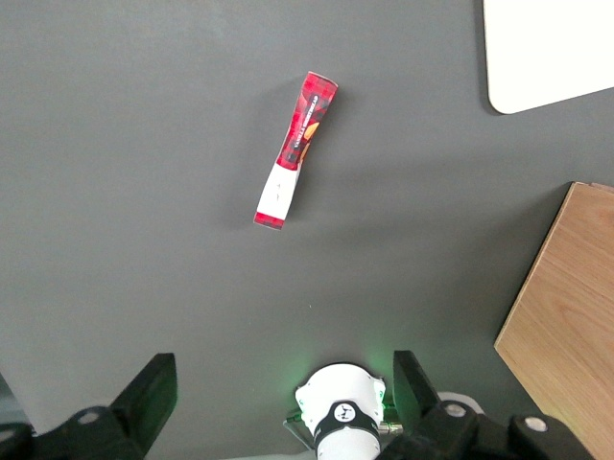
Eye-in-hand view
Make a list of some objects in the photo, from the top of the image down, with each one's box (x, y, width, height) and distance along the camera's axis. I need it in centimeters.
white board: [484, 0, 130, 114], 53.7 cm
red and white packet: [254, 72, 84, 158], 46.0 cm

